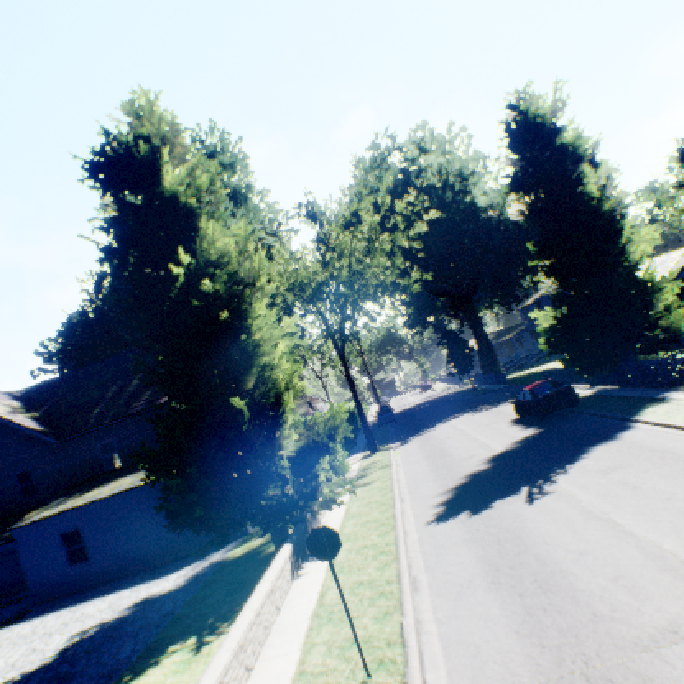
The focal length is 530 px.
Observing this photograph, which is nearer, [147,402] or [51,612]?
[51,612]

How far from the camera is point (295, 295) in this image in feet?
119

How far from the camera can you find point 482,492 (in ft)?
52.7

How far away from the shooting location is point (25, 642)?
640 inches

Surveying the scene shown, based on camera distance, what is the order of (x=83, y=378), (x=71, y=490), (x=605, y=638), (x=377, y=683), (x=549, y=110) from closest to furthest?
(x=605, y=638)
(x=377, y=683)
(x=71, y=490)
(x=549, y=110)
(x=83, y=378)

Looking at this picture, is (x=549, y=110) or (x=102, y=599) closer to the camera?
(x=102, y=599)

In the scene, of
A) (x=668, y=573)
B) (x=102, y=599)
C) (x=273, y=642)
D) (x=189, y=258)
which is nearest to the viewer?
(x=668, y=573)

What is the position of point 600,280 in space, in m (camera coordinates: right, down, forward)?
(12.24, -2.85, 25.50)

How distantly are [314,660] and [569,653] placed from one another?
413cm

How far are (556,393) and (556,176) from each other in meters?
10.7

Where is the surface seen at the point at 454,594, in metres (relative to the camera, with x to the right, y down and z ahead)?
(2.10, 4.76, 9.65)

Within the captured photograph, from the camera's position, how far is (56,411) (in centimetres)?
2982

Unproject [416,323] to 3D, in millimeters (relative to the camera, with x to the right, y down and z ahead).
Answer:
(10198, -2418, 73196)

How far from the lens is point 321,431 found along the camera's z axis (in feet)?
57.0

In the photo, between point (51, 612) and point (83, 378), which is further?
point (83, 378)

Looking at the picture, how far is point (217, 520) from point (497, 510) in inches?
339

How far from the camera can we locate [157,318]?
653 inches

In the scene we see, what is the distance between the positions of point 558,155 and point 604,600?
23004 millimetres

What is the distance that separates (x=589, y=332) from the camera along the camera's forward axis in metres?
26.4

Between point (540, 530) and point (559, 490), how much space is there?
8.83 ft

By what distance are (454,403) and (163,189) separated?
1582 inches

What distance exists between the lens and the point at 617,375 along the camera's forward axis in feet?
90.2

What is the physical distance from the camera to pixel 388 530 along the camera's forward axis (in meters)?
14.9
